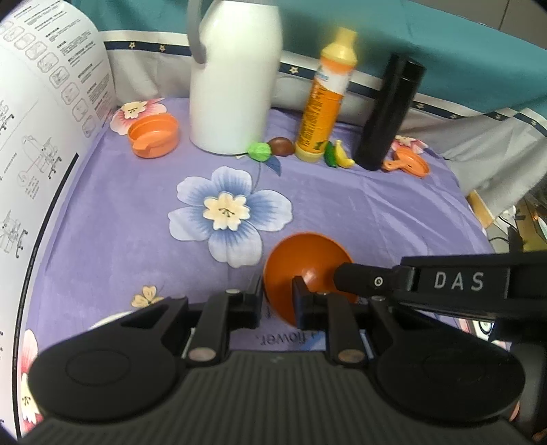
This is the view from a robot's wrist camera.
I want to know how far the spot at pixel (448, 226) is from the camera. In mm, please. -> Around 420 mm.
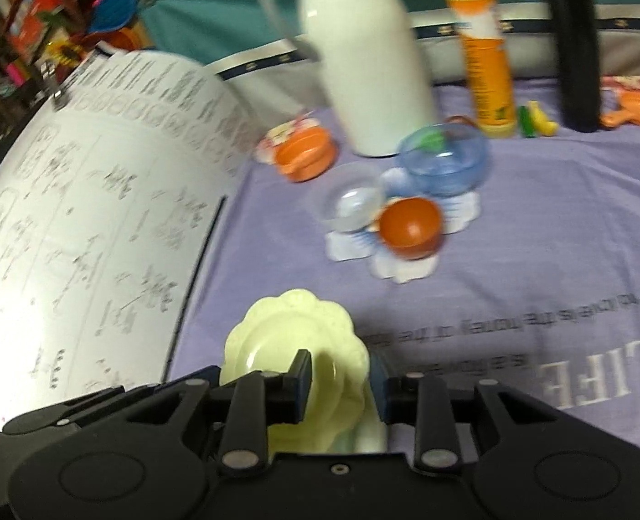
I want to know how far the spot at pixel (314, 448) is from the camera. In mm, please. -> Around 139 mm.
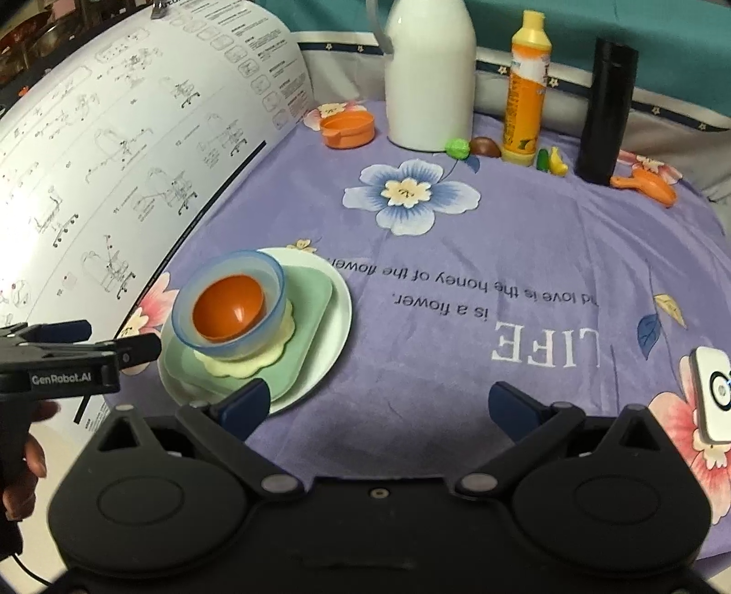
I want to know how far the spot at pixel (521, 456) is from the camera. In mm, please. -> Around 63 mm.
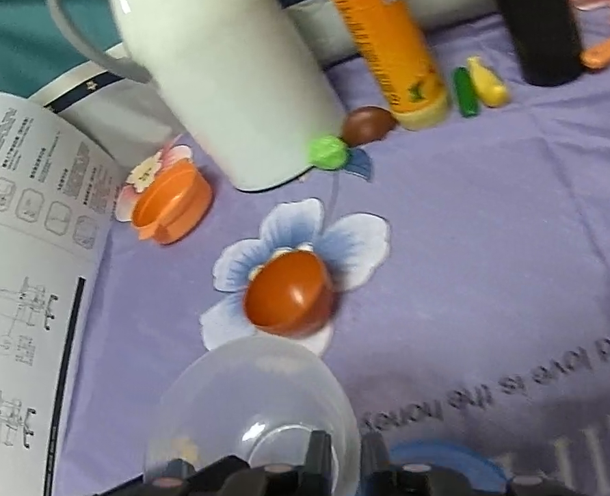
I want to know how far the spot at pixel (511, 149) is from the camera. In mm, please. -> Around 378 mm.
